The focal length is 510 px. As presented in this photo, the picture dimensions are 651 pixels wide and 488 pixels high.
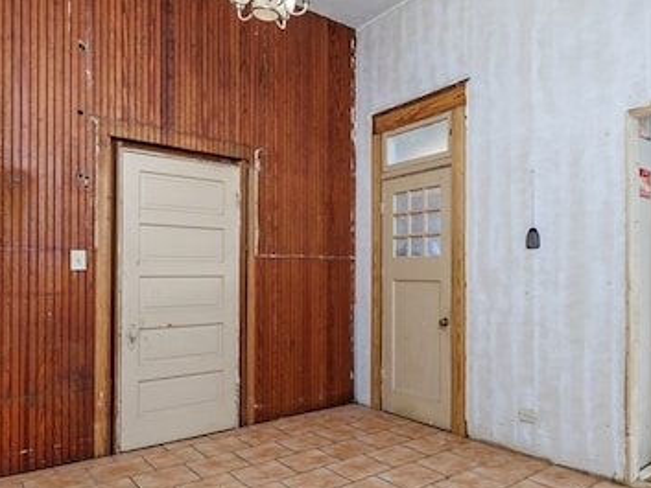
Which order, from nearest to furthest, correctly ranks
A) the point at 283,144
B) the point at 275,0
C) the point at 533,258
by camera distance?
the point at 275,0
the point at 533,258
the point at 283,144

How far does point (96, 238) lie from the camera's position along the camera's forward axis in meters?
3.67

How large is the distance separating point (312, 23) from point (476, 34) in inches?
63.3

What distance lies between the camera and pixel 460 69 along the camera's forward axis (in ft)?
12.8

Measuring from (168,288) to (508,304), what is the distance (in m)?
2.50

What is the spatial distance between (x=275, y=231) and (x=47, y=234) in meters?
1.63

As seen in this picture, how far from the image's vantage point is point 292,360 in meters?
4.45

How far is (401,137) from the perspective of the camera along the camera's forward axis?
4.55 meters

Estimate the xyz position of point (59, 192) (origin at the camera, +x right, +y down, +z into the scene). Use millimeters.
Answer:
(-1683, -320, 3569)

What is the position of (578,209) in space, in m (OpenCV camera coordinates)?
(1.61, -0.22, 3.04)

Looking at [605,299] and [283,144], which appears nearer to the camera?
[605,299]

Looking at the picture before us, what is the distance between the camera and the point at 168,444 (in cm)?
382

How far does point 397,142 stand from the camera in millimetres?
4591

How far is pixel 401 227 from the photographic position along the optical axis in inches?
176

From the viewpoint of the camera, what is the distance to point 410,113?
434 centimetres

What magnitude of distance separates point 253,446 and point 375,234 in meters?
2.08

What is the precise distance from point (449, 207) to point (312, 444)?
210 cm

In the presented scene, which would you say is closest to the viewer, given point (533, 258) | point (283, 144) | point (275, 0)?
point (275, 0)

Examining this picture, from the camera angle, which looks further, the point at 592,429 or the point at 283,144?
the point at 283,144

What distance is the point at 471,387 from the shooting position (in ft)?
12.0

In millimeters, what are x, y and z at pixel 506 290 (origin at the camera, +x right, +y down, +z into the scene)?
(1304, 332, 3463)

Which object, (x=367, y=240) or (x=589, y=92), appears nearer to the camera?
(x=589, y=92)

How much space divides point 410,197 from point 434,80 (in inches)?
38.6
